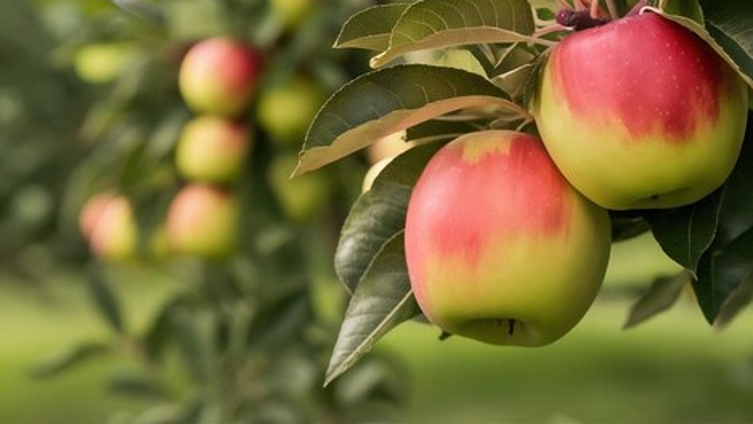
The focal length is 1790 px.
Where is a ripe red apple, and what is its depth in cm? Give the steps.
Pixel: (503, 241)
Opposite edges: (448, 143), (557, 338)
Apparent span = sqrt((557 - 448)^2 + (338 - 143)^2) = 223 px
True span: about 8.4 cm
Distance from the camera = focal length * true span / apparent span = 1790 * 8.4 / 223 = 67.4 cm
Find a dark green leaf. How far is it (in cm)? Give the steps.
Pixel: (390, 108)
Opposite edges: (307, 135), (488, 81)
Apparent span = sqrt((488 - 307)^2 + (135 - 81)^2) = 189 px
True span: about 7.1 cm
Distance from the camera = focal length * true span / apparent span = 1790 * 7.1 / 189 = 67.2 cm
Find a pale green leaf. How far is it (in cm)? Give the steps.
Pixel: (461, 21)
Opposite edges: (371, 60), (530, 7)
Apparent span = sqrt((530 - 371)^2 + (60 - 7)^2) = 168 px
True span: about 6.1 cm
Distance from the camera = focal length * true span / apparent span = 1790 * 6.1 / 168 = 65.0 cm
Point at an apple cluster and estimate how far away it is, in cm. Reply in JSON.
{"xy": [227, 140], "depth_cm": 130.1}
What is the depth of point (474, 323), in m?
0.70
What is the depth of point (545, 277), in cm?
67.3
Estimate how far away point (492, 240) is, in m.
0.67
